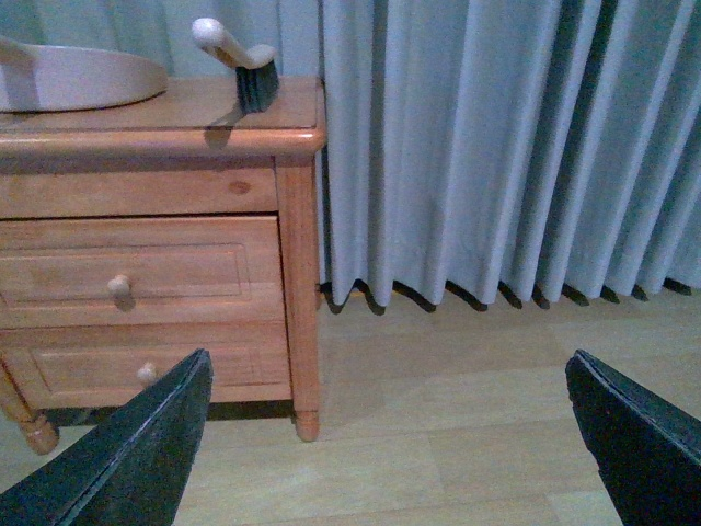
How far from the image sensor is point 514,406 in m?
0.797

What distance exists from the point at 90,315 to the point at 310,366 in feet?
0.950

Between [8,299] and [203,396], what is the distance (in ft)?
1.852

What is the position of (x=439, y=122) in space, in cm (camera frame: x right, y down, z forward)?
(16.2, -26.4, 79.0)

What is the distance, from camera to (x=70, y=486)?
0.062 metres

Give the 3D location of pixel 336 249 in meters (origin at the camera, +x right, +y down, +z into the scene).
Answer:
(-0.028, -0.038, 0.893)

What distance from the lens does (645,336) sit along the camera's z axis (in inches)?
37.37

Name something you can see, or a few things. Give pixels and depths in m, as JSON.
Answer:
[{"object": "nightstand", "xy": [165, 264], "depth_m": 0.504}, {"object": "brush", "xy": [243, 60], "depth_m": 0.472}]

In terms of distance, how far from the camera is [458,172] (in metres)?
0.830

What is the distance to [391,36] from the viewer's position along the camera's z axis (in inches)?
27.09

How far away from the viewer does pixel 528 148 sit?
80.9 cm

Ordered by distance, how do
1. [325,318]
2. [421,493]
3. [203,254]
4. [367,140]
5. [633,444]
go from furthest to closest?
[325,318] → [367,140] → [421,493] → [203,254] → [633,444]

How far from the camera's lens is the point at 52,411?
749mm

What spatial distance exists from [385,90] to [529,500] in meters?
0.684

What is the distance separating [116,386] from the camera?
23.80 inches

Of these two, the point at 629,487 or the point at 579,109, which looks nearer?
the point at 629,487

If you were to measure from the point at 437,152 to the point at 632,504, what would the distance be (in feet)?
2.593

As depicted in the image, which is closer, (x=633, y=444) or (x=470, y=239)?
(x=633, y=444)
